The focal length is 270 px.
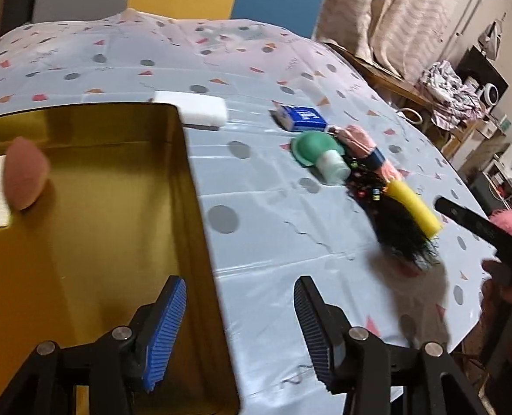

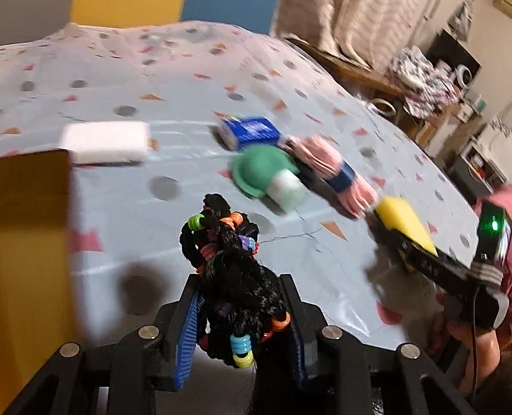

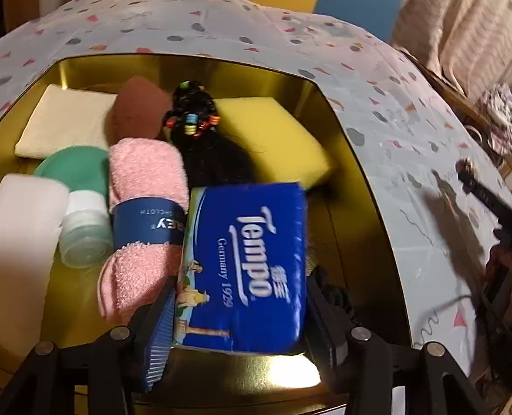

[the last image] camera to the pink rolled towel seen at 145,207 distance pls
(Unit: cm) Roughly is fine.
Depth: 13 cm.
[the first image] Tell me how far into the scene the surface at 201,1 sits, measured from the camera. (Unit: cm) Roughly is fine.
About 74 cm.
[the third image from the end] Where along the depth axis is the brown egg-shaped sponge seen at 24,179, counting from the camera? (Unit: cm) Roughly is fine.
It's about 16 cm away.
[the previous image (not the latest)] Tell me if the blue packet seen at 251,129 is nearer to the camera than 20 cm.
no
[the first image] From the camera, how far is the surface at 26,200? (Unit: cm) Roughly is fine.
Estimated at 16 cm.
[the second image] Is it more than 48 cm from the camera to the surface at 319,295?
no
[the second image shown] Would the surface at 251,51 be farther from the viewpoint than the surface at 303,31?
no
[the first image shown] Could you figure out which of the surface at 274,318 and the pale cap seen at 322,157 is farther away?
The pale cap seen at 322,157, it's more distant.
